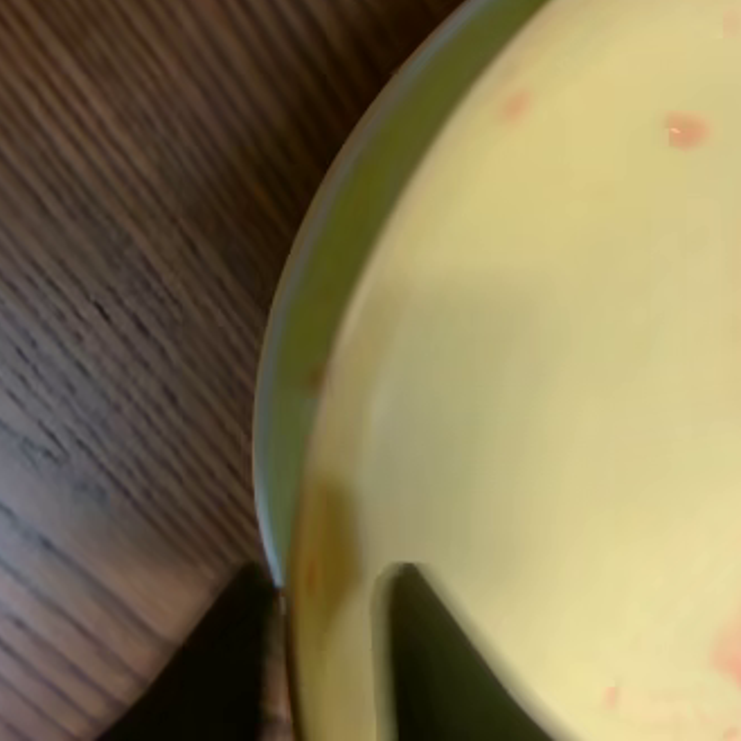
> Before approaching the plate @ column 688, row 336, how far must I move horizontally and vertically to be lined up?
Translate 0.069 m to the right and 0.011 m up.
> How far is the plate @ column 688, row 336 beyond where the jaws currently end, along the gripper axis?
Still 0.055 m.
